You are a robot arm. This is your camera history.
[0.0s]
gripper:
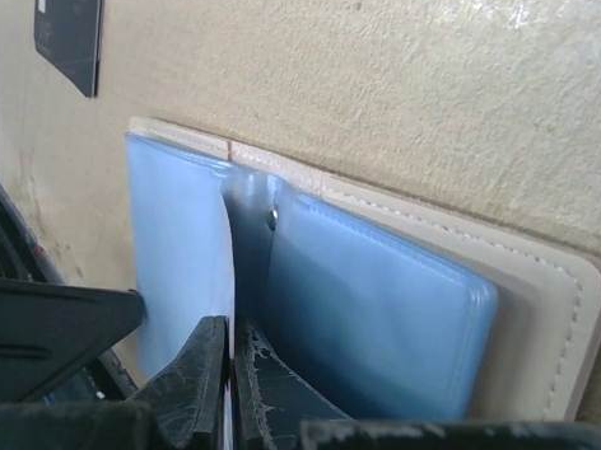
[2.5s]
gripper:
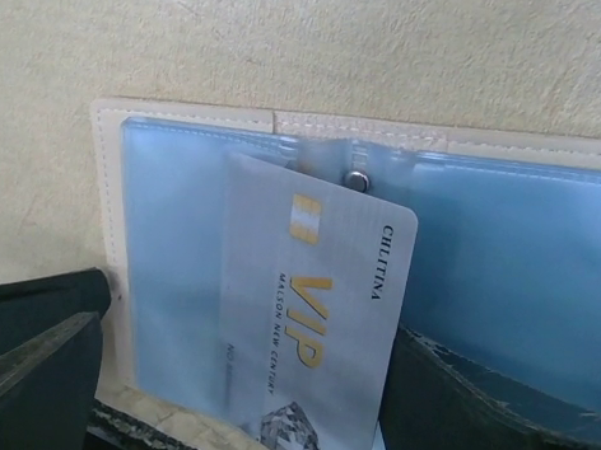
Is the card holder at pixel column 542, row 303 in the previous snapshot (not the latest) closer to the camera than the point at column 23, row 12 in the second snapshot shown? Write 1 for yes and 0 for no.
1
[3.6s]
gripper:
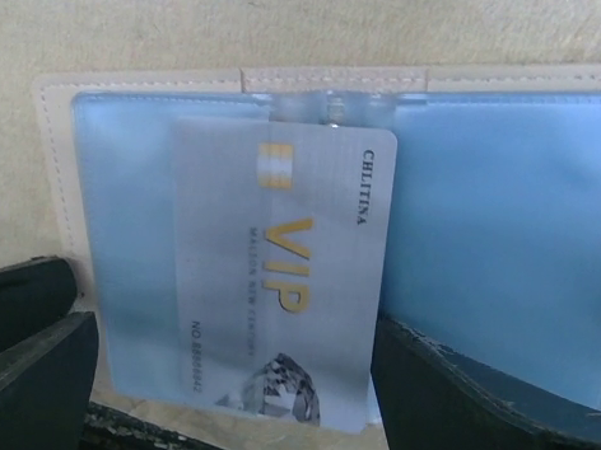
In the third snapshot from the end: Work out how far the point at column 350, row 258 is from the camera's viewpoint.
12.5 centimetres
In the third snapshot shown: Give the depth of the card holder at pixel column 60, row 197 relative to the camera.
15.8 centimetres
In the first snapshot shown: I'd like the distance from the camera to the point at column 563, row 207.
9.3 centimetres
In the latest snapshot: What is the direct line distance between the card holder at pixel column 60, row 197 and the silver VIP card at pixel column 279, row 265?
7.0 centimetres
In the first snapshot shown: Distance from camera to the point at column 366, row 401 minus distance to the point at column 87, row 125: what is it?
-12.0 centimetres
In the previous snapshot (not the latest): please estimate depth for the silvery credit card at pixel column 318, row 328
14.0 centimetres
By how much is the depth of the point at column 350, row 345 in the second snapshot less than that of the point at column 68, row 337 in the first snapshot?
4.8 centimetres
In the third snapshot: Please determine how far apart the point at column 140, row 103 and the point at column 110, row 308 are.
6.5 centimetres
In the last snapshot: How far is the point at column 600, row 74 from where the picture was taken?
12.7 centimetres
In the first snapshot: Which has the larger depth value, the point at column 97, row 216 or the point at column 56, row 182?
the point at column 56, row 182
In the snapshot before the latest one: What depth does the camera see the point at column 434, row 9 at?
12.8 centimetres
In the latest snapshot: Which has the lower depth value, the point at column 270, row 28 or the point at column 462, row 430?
the point at column 462, row 430
